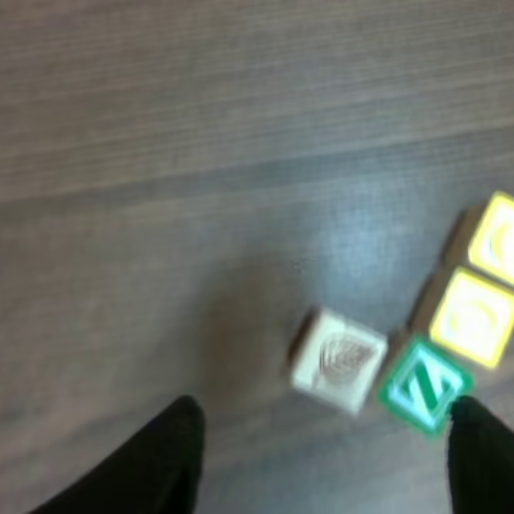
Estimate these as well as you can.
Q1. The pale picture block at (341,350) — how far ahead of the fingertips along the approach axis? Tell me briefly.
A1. It's 75 mm.

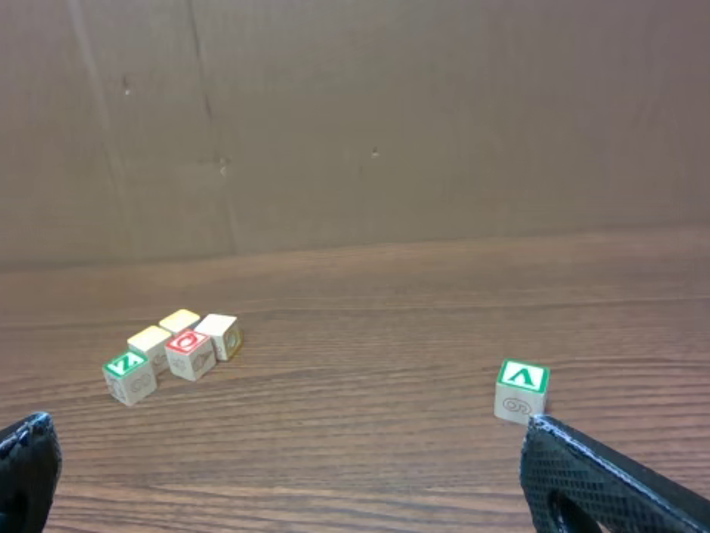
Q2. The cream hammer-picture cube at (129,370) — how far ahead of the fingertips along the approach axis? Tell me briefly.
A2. It's 248 mm.

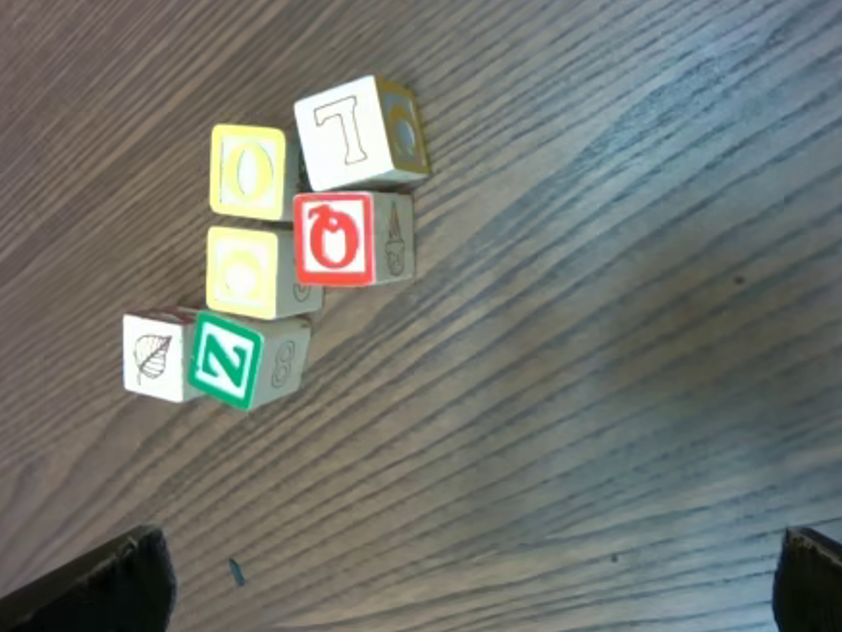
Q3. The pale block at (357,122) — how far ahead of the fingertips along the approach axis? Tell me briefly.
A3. It's 129 mm.

